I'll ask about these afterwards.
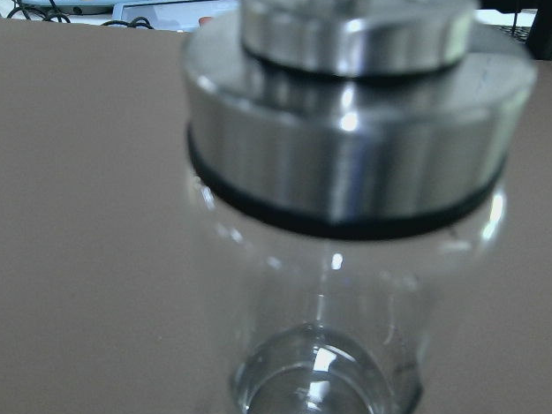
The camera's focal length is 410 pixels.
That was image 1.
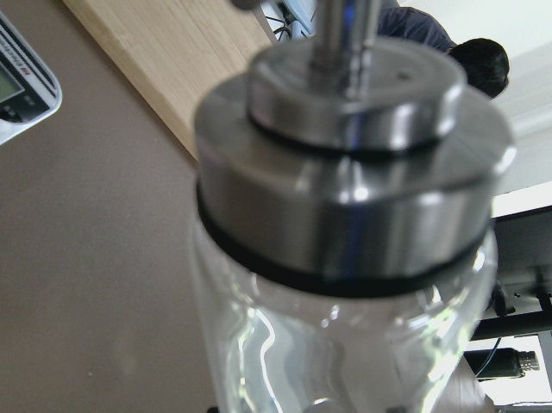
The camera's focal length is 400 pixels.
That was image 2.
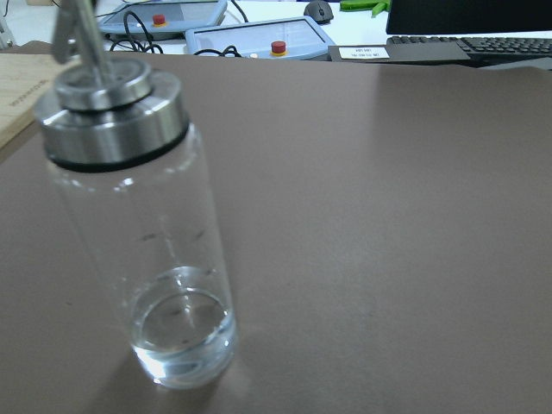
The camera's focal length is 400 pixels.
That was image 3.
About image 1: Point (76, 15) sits 0.868 metres from the camera.
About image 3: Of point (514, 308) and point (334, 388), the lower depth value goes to point (334, 388).
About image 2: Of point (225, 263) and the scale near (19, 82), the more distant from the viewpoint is point (225, 263).
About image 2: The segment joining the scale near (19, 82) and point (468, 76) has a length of 1.284 metres.
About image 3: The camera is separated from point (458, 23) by 0.552 metres.
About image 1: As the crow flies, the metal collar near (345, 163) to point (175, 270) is 0.124 metres.
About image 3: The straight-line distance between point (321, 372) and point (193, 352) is 0.076 metres.
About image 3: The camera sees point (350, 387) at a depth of 0.226 metres.
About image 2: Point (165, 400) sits 0.259 metres from the camera.
